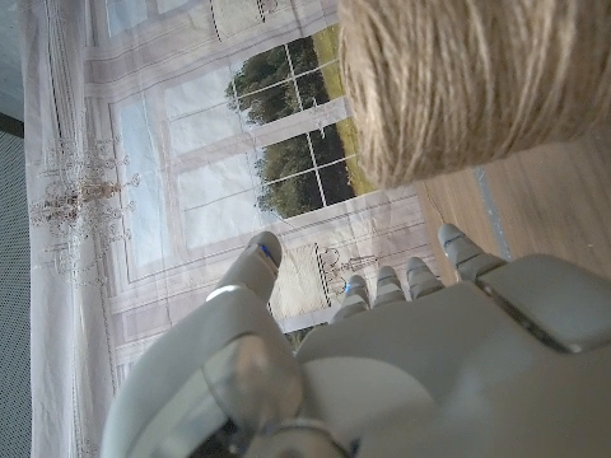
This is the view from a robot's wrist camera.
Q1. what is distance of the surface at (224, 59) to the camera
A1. 25 inches

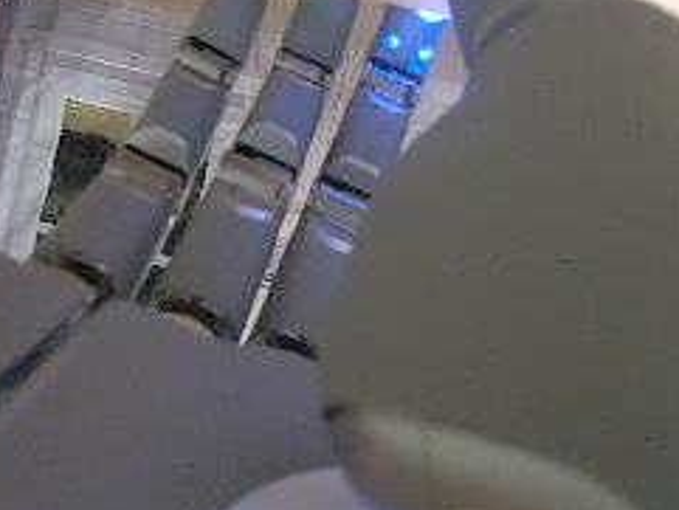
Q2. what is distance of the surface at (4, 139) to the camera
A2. 25 inches

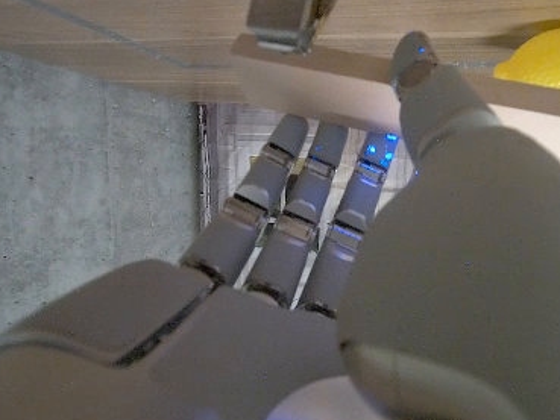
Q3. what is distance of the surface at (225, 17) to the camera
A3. 12 inches

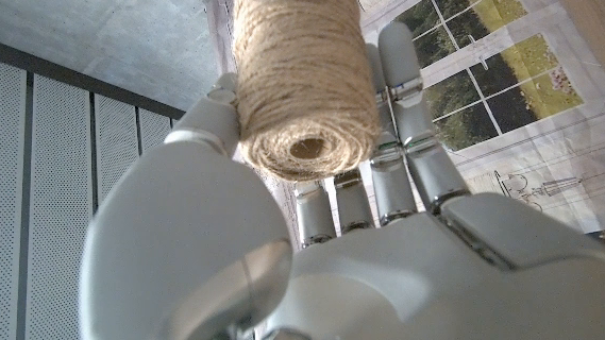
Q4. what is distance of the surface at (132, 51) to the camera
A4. 44 inches

